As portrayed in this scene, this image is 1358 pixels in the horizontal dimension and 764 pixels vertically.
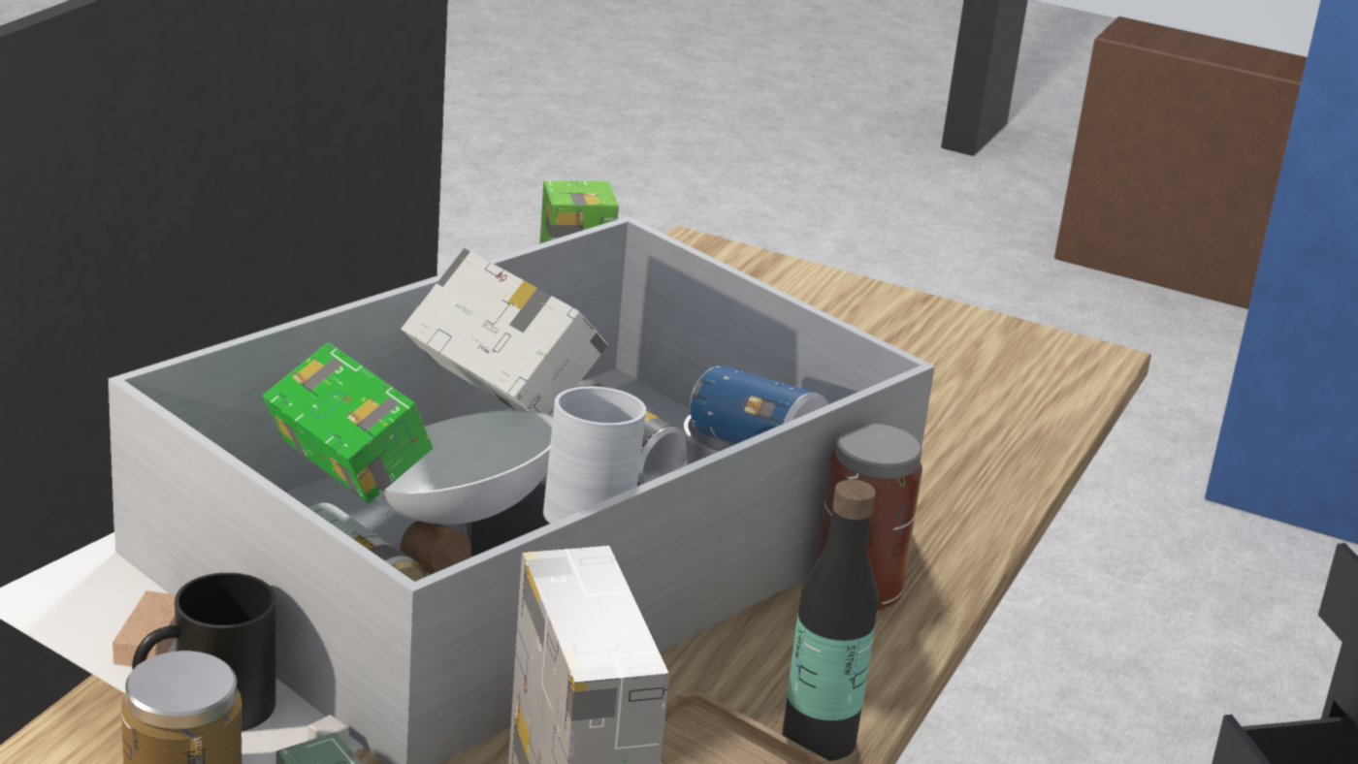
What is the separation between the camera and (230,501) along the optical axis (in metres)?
1.708

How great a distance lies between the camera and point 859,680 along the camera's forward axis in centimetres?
167.7

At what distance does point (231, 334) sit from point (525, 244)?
2030mm

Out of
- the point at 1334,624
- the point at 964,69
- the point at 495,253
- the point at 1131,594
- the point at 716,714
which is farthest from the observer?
the point at 964,69

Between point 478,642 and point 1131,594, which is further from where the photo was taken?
point 1131,594

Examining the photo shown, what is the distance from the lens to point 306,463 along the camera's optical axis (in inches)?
78.17

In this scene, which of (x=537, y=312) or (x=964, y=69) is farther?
(x=964, y=69)

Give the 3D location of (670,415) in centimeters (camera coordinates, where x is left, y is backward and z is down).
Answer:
(0.8, -217.4, 3.4)

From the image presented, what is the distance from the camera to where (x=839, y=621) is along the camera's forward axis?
1640 mm

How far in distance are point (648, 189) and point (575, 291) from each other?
8.459ft

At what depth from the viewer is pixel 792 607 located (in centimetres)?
189.2

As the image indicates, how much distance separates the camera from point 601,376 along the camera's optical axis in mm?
2235

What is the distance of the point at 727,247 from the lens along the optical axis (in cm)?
256.2

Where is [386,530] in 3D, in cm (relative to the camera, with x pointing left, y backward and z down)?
(26.2, -193.7, 13.3)

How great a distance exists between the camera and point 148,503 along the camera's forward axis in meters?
1.805

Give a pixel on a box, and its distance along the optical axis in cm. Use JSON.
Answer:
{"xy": [348, 422], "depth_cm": 176.5}

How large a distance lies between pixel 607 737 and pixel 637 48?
13.904 feet

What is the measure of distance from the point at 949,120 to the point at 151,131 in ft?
10.295
